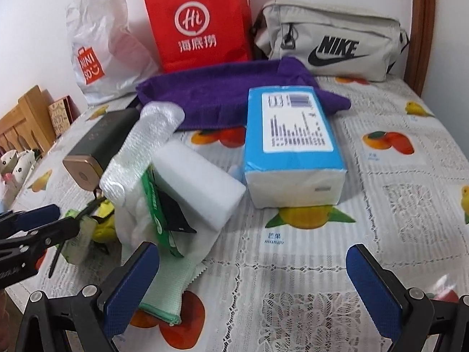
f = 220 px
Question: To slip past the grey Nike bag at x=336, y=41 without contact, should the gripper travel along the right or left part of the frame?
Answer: Left

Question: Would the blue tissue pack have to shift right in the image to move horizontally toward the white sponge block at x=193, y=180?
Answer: No

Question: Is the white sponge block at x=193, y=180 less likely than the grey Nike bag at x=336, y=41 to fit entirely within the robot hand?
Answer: No

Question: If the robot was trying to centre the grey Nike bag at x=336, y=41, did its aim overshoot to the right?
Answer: No

